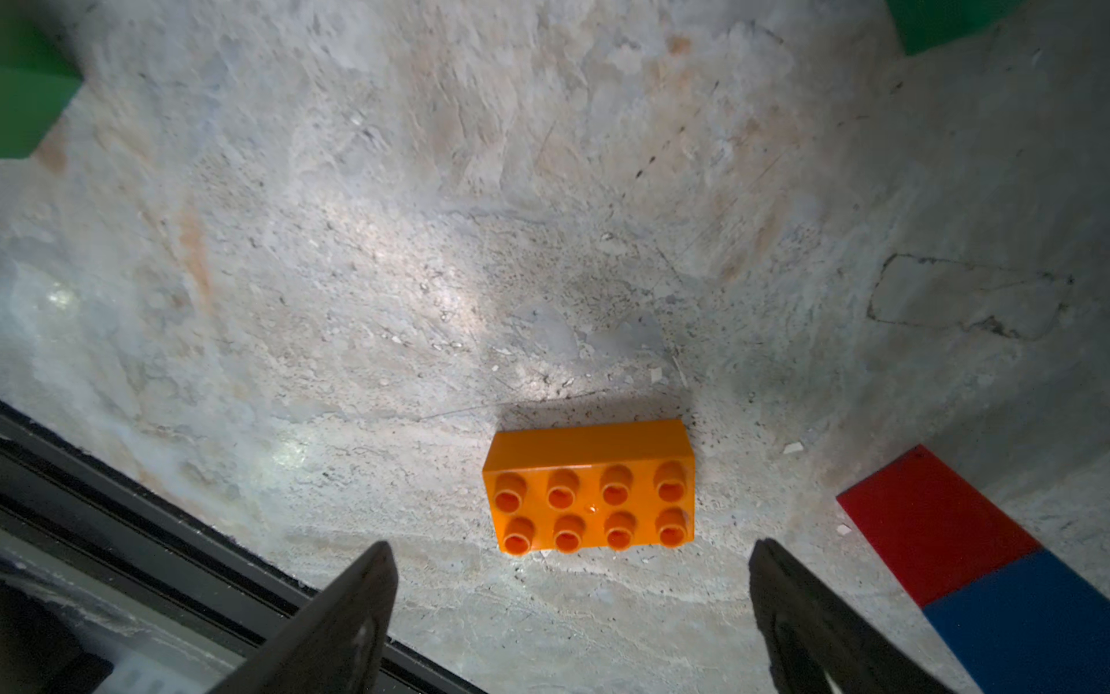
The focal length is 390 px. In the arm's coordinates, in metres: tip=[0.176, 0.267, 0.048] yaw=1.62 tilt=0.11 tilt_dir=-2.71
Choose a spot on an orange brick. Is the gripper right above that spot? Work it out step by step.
Orange brick: pixel (583, 485)
Going straight down, the gripper lands at: (570, 493)
Gap right in the picture: about 0.003 m
Gap up in the picture: about 0.001 m
Picture right, in the arm's axes = (cos(yaw), sin(yaw)) = (cos(1.62), sin(1.62)) = (-0.049, 0.999)
Picture up, in the arm's axes = (-sin(yaw), cos(yaw)) = (-0.999, -0.049)
Move = gap right * picture right + gap up * picture up = 0.003 * (-0.049, 0.999) + 0.001 * (-0.999, -0.049) = (-0.001, 0.003) m
Goal = tip + move = (0.176, 0.267) + (-0.001, 0.003) = (0.175, 0.270) m
Length of the move = sqrt((-0.001)^2 + 0.003^2) = 0.003 m
Lined up (within 0.02 m)? 0.003 < 0.02, so yes
